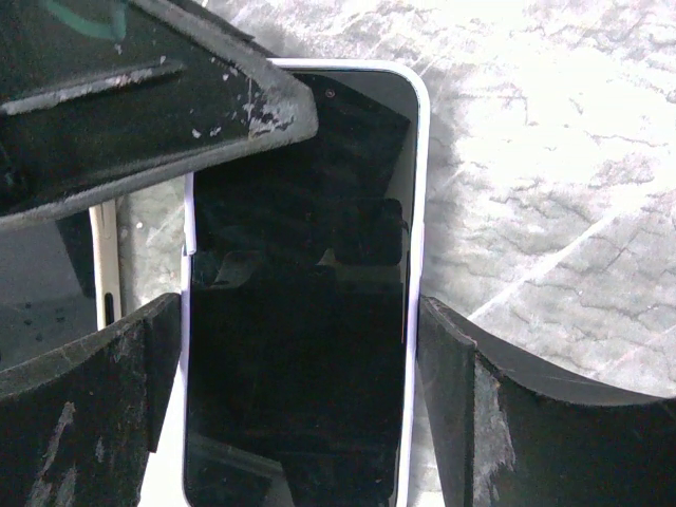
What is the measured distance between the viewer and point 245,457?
5.76 inches

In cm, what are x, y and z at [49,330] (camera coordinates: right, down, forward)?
(-12.5, 3.3, 19.1)

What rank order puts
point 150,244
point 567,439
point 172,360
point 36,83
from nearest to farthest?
point 567,439 → point 36,83 → point 172,360 → point 150,244

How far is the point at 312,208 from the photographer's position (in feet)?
0.455

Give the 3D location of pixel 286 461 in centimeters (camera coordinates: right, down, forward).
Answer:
(-1.7, 6.7, 14.6)

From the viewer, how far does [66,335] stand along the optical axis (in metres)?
0.188

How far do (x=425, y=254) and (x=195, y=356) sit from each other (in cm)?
8.2

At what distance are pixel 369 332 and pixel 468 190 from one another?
2.23 inches

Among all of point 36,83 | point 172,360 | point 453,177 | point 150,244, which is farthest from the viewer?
point 150,244

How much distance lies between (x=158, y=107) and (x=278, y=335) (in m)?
0.074

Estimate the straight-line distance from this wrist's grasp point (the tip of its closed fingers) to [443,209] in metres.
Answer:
0.057

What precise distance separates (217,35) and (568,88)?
107 mm

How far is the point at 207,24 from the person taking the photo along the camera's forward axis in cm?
10.5

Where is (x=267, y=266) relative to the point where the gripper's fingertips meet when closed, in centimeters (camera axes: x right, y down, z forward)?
(-1.0, -1.4, -0.9)

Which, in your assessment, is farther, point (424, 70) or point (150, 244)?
point (150, 244)

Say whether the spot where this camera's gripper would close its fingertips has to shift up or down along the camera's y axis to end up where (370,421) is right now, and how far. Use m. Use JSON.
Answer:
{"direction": "down", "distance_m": 0.035}

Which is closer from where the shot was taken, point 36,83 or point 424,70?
point 36,83

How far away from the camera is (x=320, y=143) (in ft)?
0.453

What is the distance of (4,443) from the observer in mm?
60

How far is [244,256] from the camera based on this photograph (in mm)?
140

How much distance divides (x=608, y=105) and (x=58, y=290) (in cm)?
21.5

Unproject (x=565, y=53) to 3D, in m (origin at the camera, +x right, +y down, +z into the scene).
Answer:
(0.071, -0.062, 0.145)

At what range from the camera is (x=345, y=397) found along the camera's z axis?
145 mm

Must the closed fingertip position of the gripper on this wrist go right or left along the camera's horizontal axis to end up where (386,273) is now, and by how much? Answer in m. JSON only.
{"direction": "right", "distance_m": 0.027}

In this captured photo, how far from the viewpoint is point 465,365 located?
9.7 centimetres

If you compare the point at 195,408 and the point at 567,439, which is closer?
the point at 567,439

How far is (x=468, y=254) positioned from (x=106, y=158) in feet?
0.362
